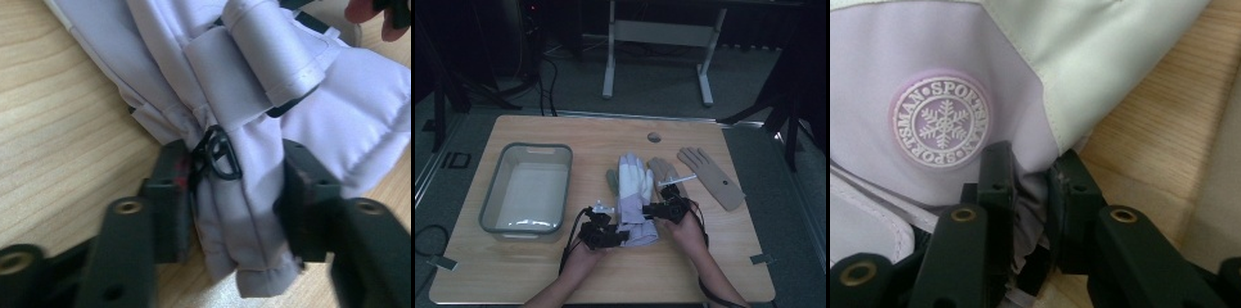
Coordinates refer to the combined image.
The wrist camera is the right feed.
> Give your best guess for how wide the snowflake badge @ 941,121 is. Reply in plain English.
From the image, the width of the snowflake badge @ 941,121 is estimated at 2.8 cm.
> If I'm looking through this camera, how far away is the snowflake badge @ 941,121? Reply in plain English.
The camera is separated from the snowflake badge @ 941,121 by 8.7 cm.
